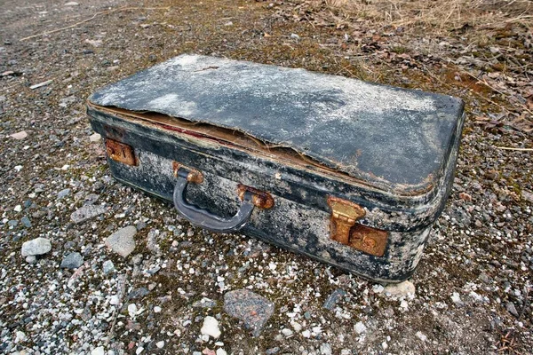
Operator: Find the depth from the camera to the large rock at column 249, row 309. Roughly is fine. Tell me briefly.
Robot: Somewhere near 69 cm.
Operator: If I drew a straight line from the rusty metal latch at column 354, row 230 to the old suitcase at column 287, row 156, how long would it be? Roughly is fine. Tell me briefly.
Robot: Estimated: 13 cm.
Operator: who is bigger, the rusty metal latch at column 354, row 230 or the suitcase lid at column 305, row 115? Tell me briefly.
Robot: The suitcase lid, I'd say.
